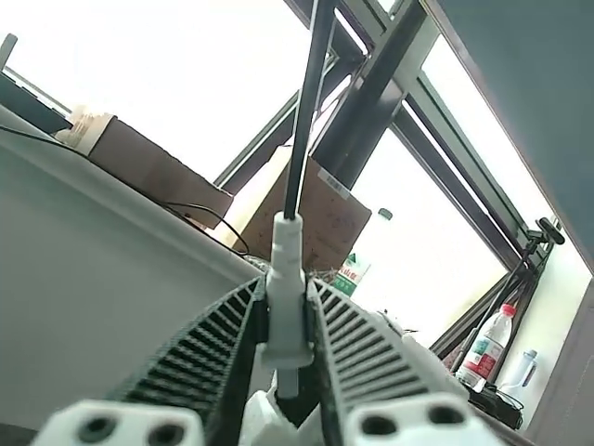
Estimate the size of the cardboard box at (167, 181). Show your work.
Physical size ≈ 13.9 cm
Edge pixels: (99, 136), (206, 207)
Size in the image = √((206 − 99)² + (207 − 136)²) = 128 px
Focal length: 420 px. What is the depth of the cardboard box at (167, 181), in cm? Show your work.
Distance = focal length × physical size / size in the image = 420 × 13.9 / 128 = 45.6 cm
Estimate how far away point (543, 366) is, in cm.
107.7
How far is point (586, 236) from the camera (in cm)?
104.8
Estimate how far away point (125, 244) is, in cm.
44.7
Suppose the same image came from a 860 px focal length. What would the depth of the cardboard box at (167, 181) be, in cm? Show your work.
Distance = focal length × physical size / size in the image = 860 × 13.9 / 128 = 93.4 cm
